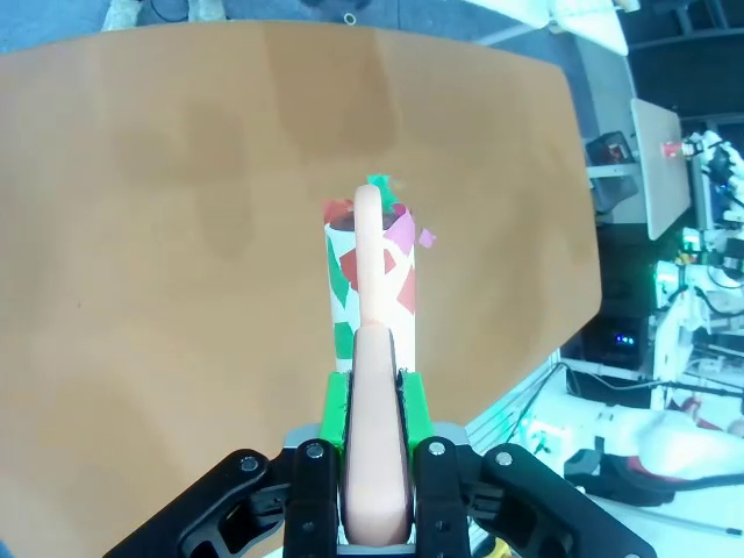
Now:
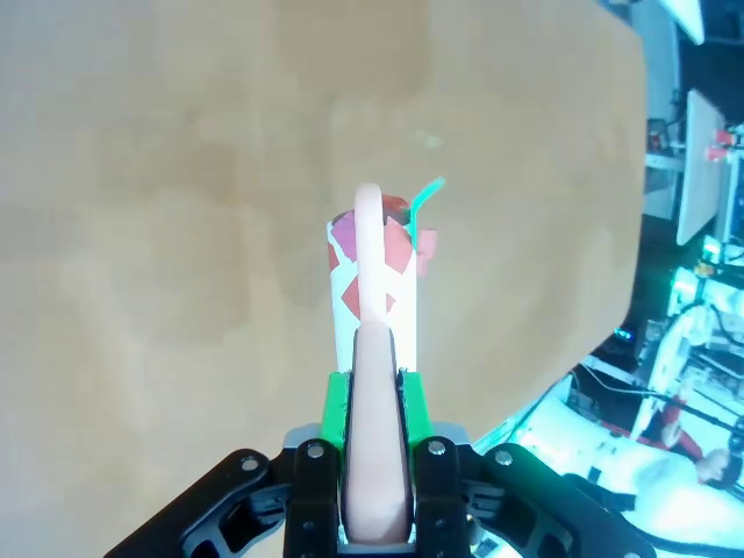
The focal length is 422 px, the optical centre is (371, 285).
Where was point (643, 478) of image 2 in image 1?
[641, 434]
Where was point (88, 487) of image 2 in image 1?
[189, 445]
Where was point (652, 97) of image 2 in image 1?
[608, 112]
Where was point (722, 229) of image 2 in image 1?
[704, 220]
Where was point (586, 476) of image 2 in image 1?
[592, 446]
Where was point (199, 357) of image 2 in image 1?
[266, 339]
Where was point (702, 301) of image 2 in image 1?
[686, 286]
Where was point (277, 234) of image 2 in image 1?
[306, 255]
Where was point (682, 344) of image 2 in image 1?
[681, 333]
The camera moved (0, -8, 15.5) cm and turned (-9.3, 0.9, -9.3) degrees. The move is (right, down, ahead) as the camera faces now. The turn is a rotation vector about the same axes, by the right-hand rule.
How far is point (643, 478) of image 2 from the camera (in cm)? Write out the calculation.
Same point in image 1: (641, 434)
Lens distortion: too large to triangulate
Estimated depth ≈ 61.1 cm
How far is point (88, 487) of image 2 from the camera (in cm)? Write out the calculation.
Same point in image 1: (189, 445)
Lens distortion: too large to triangulate
Estimated depth ≈ 23.0 cm
